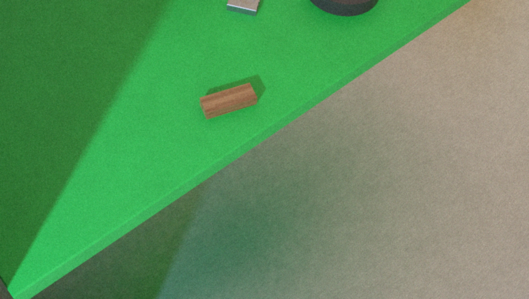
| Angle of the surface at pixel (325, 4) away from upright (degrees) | 0 |
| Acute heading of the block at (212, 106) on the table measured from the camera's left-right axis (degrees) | 24 |
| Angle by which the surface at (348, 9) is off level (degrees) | 90 |
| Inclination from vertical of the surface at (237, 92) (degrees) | 90 |
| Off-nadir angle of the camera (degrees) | 31 |
